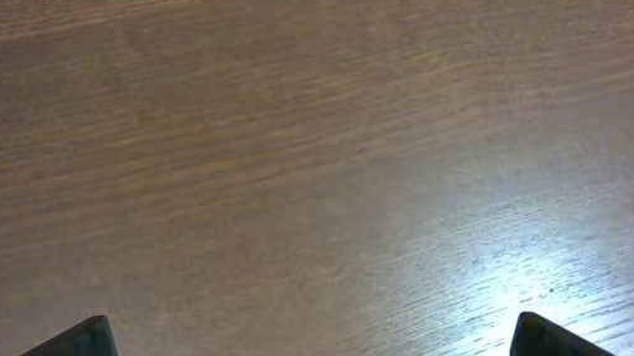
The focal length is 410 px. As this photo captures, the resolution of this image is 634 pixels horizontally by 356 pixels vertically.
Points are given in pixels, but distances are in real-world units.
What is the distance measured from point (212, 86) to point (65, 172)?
0.087m

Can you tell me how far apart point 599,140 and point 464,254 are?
0.120 m

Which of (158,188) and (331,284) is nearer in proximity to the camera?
(158,188)

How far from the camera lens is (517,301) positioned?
0.875 ft

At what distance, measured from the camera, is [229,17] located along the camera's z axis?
0.721 feet

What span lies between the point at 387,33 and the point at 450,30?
0.130 ft

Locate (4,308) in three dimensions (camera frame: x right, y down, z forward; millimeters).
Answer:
(-162, 68, 208)

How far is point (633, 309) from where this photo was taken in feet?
0.938

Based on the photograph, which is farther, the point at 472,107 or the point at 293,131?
the point at 472,107

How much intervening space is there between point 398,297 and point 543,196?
0.381ft

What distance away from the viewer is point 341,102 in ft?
0.770

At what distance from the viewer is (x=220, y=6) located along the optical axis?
0.218 metres

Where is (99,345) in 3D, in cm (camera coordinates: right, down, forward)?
(-4.7, 3.6, 8.7)

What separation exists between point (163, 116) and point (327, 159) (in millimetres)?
92

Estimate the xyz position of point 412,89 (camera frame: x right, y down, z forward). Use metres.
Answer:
(0.056, -0.052, 0.242)

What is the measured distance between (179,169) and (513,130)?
0.661 feet

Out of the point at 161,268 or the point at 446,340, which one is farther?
the point at 446,340

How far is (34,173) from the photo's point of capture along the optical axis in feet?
0.677

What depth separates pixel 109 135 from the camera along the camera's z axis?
212 mm

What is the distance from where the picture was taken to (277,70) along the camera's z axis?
226 millimetres

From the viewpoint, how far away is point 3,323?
208 millimetres
